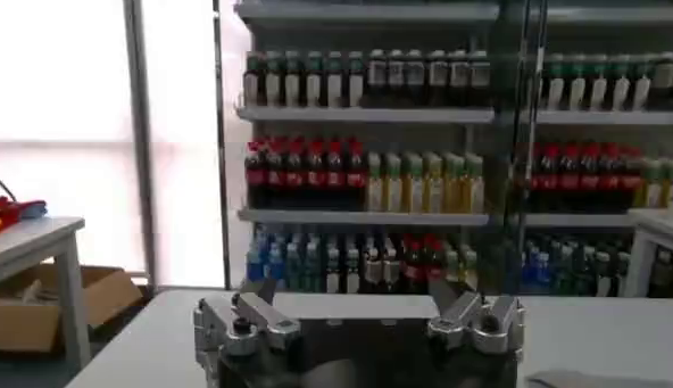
(1) Is the point at column 21, row 32 in excess of 4 m from the lens? (yes/no)
Solution: no
(2) need distance the point at column 351, row 261 to the point at column 612, row 85
I need it in metres.
Solution: Between the point at column 351, row 261 and the point at column 612, row 85, the distance is 1.1 m.
(3) depth from camera for the point at column 658, row 211
I need it in metres.
Solution: The distance between the camera and the point at column 658, row 211 comes out to 1.1 m.
